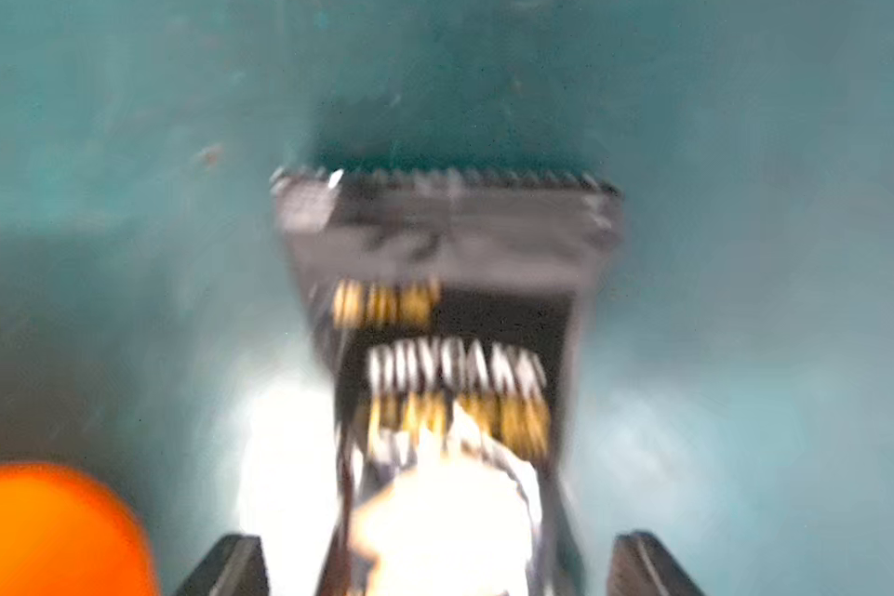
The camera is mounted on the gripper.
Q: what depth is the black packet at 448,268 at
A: 9.6 cm
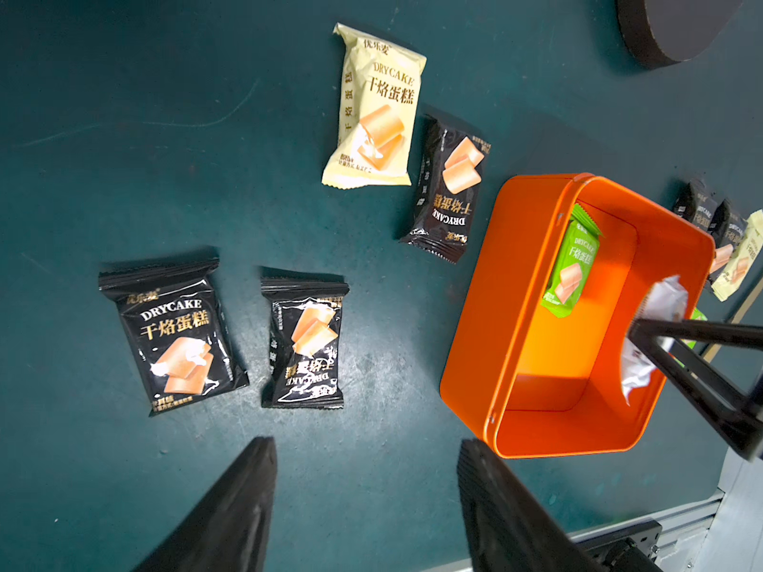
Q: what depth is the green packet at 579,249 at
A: 25.6 cm
